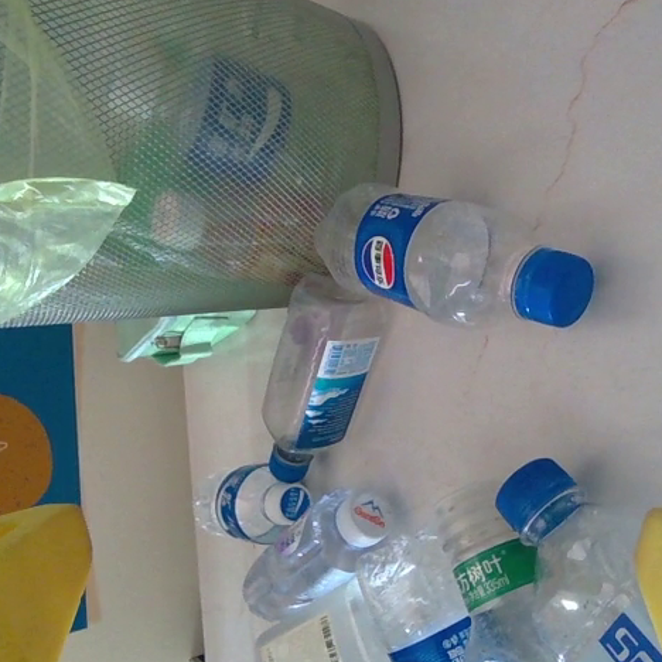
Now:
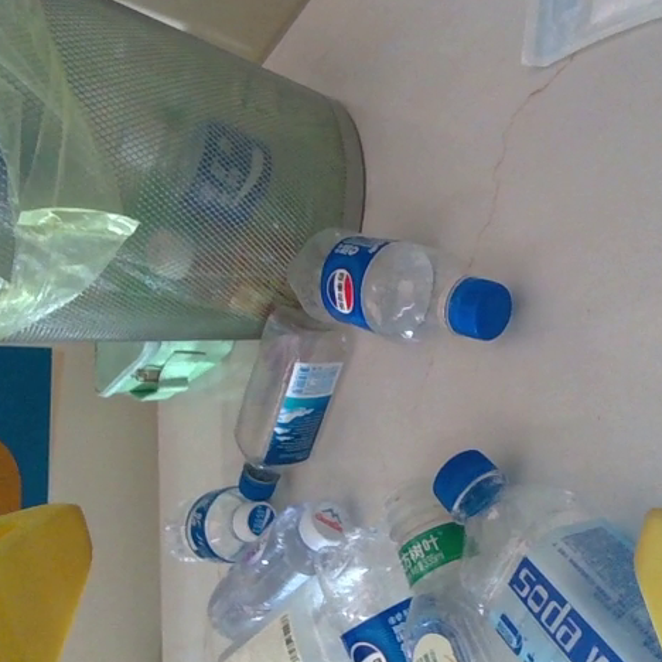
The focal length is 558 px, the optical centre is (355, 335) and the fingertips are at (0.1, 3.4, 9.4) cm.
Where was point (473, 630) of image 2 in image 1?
out of view
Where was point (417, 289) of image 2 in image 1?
[474, 262]
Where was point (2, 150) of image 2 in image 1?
out of view
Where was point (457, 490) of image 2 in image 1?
[528, 509]
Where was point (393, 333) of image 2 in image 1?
[444, 314]
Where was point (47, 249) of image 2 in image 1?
[29, 227]
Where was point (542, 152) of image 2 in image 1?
[636, 82]
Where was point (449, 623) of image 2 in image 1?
out of view
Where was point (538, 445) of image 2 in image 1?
[628, 455]
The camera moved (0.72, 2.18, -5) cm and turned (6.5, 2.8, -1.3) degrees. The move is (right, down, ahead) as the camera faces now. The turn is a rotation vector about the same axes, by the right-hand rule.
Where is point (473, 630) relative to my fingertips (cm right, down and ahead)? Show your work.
Match in image 1: out of view, so can't triangulate
Depth ≈ 23.7 cm
Right of the camera ≈ 5.1 cm
Down from the camera ≈ 12.7 cm
Offset = (right, down, depth) − fingertips = (5.1, 12.7, 23.7) − (0.1, 3.4, 9.4) = (5.0, 9.3, 14.3) cm
Is that point where the fingertips would close? no
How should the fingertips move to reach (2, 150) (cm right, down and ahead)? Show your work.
Match in image 1: out of view, so can't triangulate
Depth ≈ 26.1 cm
Right of the camera ≈ -16.7 cm
Down from the camera ≈ -8.8 cm
Offset = (right, down, depth) − fingertips = (-16.7, -8.8, 26.1) − (0.1, 3.4, 9.4) = (-16.8, -12.2, 16.7) cm
Is that point where the fingertips would close? no
